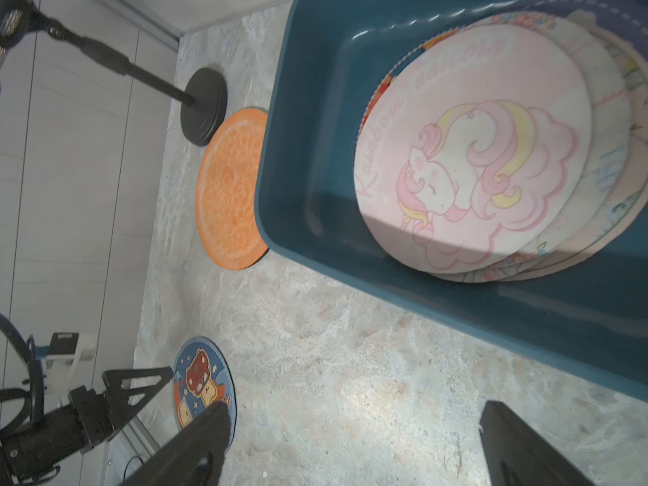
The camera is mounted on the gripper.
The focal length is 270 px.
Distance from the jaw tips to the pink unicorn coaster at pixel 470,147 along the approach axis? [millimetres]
It's 169 mm.
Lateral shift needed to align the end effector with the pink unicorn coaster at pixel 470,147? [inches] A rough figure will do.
My estimate is 4 in right.
